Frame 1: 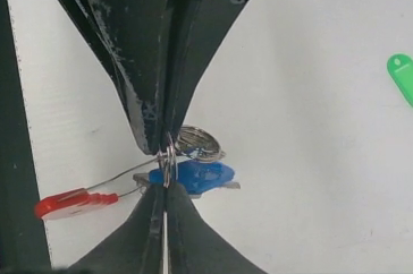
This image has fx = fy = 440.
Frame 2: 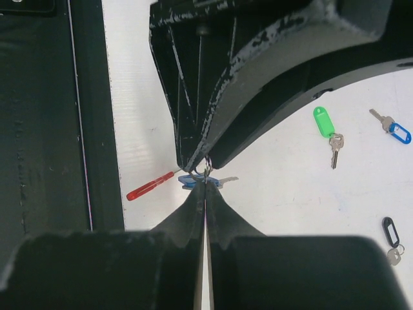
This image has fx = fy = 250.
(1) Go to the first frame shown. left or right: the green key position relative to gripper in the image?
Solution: right
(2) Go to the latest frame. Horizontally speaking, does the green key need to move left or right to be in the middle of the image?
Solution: left
